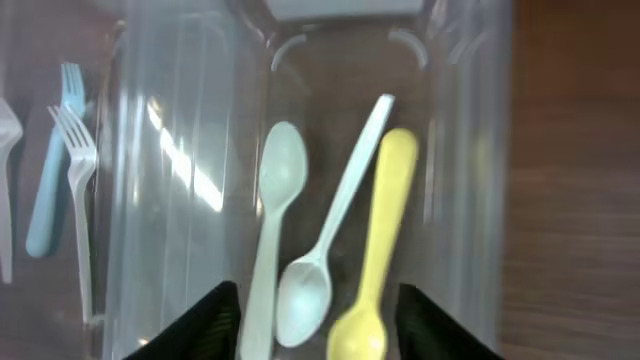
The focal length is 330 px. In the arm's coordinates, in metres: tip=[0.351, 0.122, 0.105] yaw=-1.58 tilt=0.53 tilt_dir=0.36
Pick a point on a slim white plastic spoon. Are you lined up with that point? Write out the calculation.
Slim white plastic spoon: pixel (335, 225)
Where the gripper would land: (353, 246)
Offset right in the image ≈ -0.011 m
Offset up in the image ≈ 0.013 m
Image right, in the arm's axes = (cos(yaw), sin(yaw)) = (cos(-1.58), sin(-1.58)) = (-0.009, -1.000)
Image up, in the arm's axes = (-sin(yaw), cos(yaw)) = (1.000, -0.009)
Move = offset right × image right + offset up × image up = -0.011 × (-0.009, -1.000) + 0.013 × (1.000, -0.009) = (0.013, 0.011) m
Target = tip + move = (0.351, 0.122) + (0.013, 0.011) = (0.364, 0.133) m
Distance to move = √(0.013² + 0.011²) = 0.017 m
Lined up (within 0.02 m)? 0.017 < 0.02, so yes
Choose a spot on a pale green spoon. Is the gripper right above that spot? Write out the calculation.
Pale green spoon: pixel (275, 230)
Where the gripper would land: (353, 246)
Offset right in the image ≈ -0.051 m
Offset up in the image ≈ 0.008 m
Image right, in the arm's axes = (cos(yaw), sin(yaw)) = (cos(-1.58), sin(-1.58)) = (-0.009, -1.000)
Image up, in the arm's axes = (-sin(yaw), cos(yaw)) = (1.000, -0.009)
Move = offset right × image right + offset up × image up = -0.051 × (-0.009, -1.000) + 0.008 × (1.000, -0.009) = (0.008, 0.051) m
Target = tip + move = (0.351, 0.122) + (0.008, 0.051) = (0.359, 0.173) m
Distance to move = √(0.008² + 0.051²) = 0.052 m
Lined up (within 0.02 m)? 0.052 ≥ 0.02, so no
